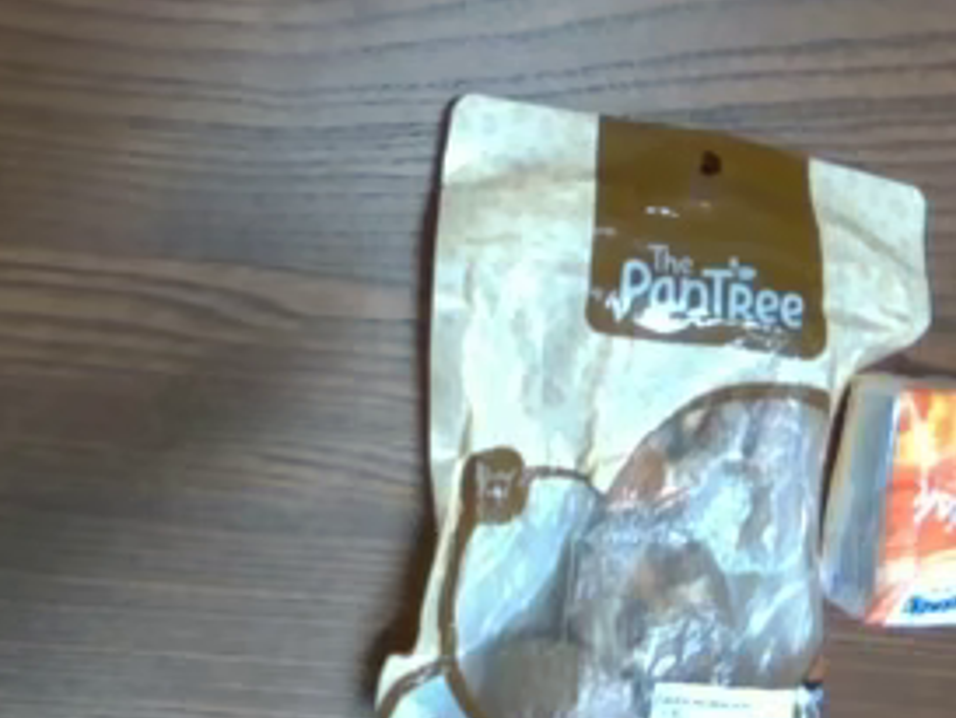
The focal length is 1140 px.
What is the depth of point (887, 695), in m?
0.38
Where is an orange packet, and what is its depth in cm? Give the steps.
Location: (940, 436)
Edges: (905, 623), (948, 382)
Size in the image = sqrt((948 - 905)**2 + (623 - 382)**2) = 245 px
Physical size ~ 7.4 cm
Depth = focal length * physical size / size in the image = 1140 * 7.4 / 245 = 34.4 cm
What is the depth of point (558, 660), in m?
0.33
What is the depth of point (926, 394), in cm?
33.4
